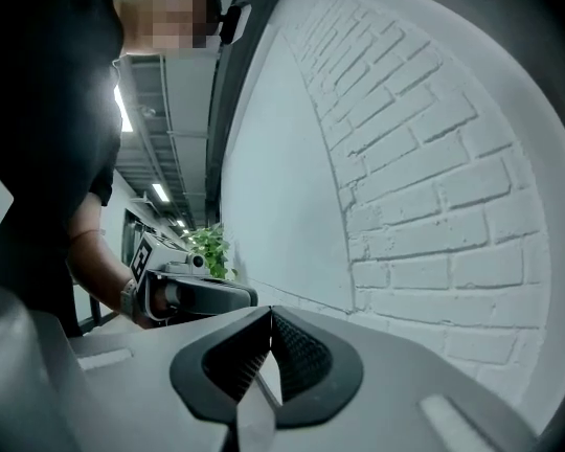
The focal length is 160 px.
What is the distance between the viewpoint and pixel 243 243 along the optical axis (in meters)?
1.396

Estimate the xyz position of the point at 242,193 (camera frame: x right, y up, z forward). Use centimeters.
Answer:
(-37.1, 30.7, 142.0)

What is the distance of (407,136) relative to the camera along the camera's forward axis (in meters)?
0.242

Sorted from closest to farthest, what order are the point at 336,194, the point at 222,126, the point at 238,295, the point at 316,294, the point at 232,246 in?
the point at 238,295, the point at 336,194, the point at 316,294, the point at 232,246, the point at 222,126

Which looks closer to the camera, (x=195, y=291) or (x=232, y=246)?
(x=195, y=291)

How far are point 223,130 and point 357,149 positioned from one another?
2.713 meters

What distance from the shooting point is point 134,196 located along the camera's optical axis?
11.065 feet

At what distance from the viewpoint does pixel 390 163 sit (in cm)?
28.3

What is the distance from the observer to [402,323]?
0.248 m

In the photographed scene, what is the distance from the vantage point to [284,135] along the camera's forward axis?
68.3 cm

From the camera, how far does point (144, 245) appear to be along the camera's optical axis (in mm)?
171

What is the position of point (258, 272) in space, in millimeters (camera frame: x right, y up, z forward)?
(-156, -310, 1016)

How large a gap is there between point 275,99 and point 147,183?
14.000 ft

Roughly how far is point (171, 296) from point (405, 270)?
38.2 centimetres

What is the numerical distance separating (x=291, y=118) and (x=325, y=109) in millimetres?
232

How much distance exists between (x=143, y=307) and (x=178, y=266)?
0.226 feet

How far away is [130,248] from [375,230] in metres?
5.180

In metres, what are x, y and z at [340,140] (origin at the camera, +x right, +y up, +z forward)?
(0.161, 0.236, 0.398)

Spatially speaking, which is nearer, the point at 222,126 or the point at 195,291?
the point at 195,291

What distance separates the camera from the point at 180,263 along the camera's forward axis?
19.0cm

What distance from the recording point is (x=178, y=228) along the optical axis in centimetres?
570.1

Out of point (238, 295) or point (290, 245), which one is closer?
point (238, 295)

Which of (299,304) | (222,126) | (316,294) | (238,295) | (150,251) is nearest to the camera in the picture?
(238,295)
